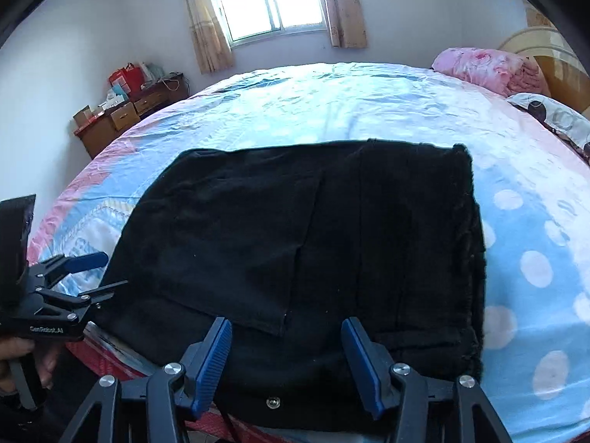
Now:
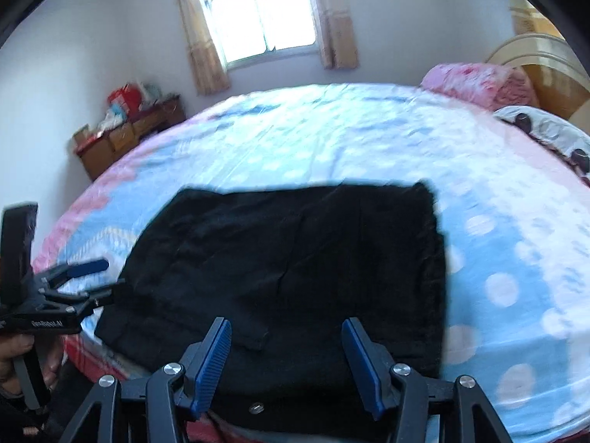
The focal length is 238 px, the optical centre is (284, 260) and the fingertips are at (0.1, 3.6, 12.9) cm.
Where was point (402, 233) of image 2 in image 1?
[436, 197]
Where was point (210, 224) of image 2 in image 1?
[214, 188]
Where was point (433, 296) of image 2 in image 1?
[471, 274]
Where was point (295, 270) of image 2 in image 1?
[315, 241]
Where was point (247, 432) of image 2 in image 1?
[257, 425]
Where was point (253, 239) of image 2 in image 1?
[266, 204]
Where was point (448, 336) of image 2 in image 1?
[485, 318]
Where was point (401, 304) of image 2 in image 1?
[436, 284]
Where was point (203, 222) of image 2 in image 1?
[207, 185]
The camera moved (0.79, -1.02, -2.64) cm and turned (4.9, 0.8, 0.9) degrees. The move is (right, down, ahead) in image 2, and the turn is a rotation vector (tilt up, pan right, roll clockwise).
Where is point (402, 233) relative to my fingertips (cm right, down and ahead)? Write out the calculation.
In image 1: (436, 197)
Lens distortion: too large to triangulate
Estimated depth ≈ 15.1 cm
Right of the camera ≈ 8.3 cm
Down from the camera ≈ -1.9 cm
Offset = (right, down, depth) − fingertips = (8.3, -1.9, 15.1) − (0.1, 3.6, 12.9) = (8.2, -5.5, 2.2) cm
Would closing now pinch that exact spot? no
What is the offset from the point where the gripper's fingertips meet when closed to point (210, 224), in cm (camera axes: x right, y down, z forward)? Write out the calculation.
In image 1: (214, 188)
Lens distortion: too large to triangulate
Estimated depth ≈ 21.6 cm
Right of the camera ≈ -7.0 cm
Down from the camera ≈ -3.4 cm
Offset = (right, down, depth) − fingertips = (-7.0, -3.4, 21.6) − (0.1, 3.6, 12.9) = (-7.1, -7.0, 8.7) cm
Would closing now pinch that exact spot? no
